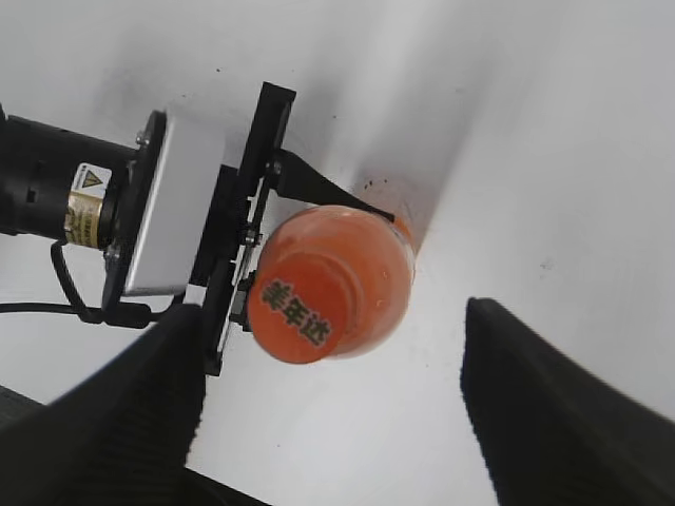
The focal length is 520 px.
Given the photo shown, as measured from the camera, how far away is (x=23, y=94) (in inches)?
16.80

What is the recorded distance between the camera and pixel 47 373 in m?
0.422

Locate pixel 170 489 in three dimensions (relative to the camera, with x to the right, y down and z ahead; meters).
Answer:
(-0.033, 0.049, 0.100)

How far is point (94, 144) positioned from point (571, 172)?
29.6 centimetres

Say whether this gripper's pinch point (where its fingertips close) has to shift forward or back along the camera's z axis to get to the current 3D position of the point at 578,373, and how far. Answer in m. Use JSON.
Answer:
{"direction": "back", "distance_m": 0.034}

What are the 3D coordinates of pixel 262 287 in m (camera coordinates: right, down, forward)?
(-0.022, 0.015, 0.144)

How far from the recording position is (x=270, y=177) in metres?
0.271

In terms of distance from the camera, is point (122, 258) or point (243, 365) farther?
point (243, 365)

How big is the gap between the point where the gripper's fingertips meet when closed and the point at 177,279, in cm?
9.9

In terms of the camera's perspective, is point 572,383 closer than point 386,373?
Yes

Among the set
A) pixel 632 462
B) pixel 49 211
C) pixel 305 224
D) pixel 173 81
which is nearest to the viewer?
pixel 632 462

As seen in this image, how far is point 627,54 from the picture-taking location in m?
0.350

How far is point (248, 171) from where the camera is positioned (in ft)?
0.878

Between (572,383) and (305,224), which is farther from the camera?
(305,224)

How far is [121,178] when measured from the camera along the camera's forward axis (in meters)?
0.253

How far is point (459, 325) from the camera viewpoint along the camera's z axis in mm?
369

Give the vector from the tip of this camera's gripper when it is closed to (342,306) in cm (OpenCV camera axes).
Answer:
(0.2, -0.6, 2.0)

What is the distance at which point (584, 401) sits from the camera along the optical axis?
0.078 metres

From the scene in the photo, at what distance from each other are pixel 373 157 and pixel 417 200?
0.045 m

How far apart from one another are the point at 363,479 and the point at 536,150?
267 millimetres

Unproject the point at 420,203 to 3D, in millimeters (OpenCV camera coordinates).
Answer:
(58, -22, 373)

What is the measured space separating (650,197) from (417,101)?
0.554 feet

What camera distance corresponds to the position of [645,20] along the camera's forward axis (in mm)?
348

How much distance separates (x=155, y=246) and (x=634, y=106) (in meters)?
0.321

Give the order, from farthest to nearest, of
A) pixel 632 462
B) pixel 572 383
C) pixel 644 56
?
pixel 644 56 → pixel 572 383 → pixel 632 462

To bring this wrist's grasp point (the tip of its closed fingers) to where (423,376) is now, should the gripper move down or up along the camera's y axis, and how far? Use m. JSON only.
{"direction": "down", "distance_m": 0.078}

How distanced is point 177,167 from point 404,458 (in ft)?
0.933
